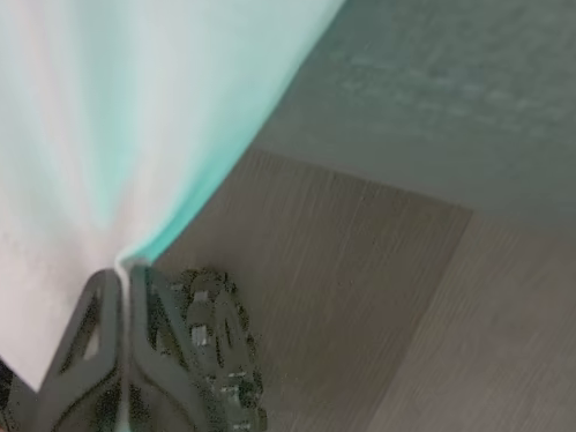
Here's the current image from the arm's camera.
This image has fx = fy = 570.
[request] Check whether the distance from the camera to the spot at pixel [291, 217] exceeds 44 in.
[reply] nope
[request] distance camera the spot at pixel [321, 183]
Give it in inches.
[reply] 19.9
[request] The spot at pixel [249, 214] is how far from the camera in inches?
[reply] 20.4
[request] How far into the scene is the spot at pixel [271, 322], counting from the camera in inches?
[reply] 22.0
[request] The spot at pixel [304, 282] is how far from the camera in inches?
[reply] 21.4
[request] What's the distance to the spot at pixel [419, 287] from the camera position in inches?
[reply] 21.3
